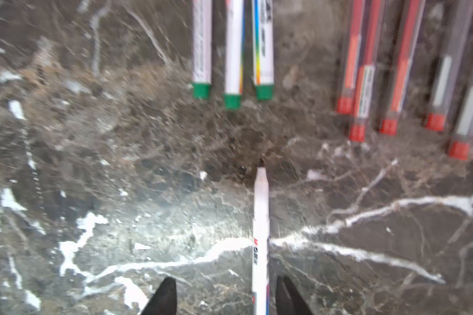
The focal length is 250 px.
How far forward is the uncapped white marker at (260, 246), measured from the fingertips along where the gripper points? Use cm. Counting only the direction the gripper points, the uncapped white marker at (260, 246) is ahead of the jaw tips by 4.4 cm.
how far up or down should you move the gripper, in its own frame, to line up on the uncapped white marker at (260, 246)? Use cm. The up/down move of the end effector in its own frame that lines it up with the uncapped white marker at (260, 246) is 4.0 cm down.
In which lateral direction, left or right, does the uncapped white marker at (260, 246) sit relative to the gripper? To line up with the uncapped white marker at (260, 246), the gripper must shift right.
